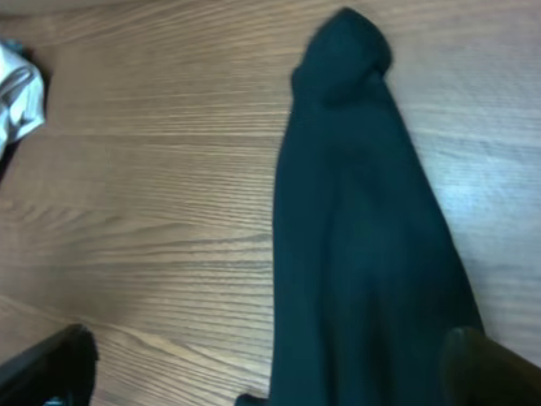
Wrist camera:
Prompt: How far forward of the tool tip is the cloth at [373, 297], along the tool axis? Use cm.
Response: 21.2

Prompt: Which direction and how far sideways to align the fingertips with the cloth at [373, 297]? Use cm. Use signs: + is right.
Response: 8.7

